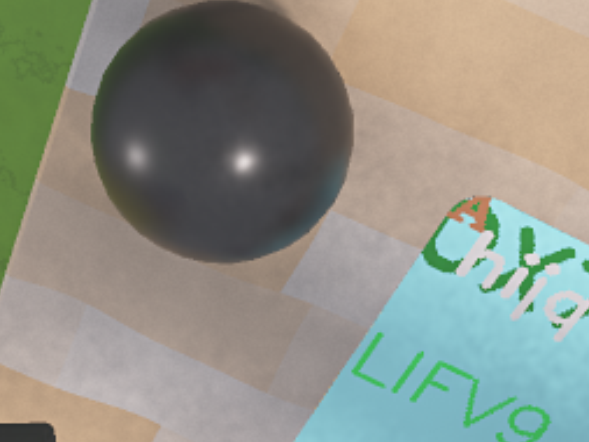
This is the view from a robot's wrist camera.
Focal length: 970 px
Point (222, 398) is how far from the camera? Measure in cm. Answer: Point (222, 398) sits about 34.0 cm away.
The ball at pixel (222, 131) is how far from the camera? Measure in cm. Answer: The ball at pixel (222, 131) sits about 21.7 cm away.
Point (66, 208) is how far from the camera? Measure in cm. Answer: Point (66, 208) sits about 31.0 cm away.
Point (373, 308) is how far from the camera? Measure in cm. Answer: Point (373, 308) sits about 31.1 cm away.
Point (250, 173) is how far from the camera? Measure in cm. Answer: Point (250, 173) sits about 22.0 cm away.
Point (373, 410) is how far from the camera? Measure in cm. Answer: Point (373, 410) sits about 33.2 cm away.
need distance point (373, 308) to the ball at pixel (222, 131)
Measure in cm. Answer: My estimate is 11.4 cm.
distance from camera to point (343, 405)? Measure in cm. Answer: That's 33.3 cm.
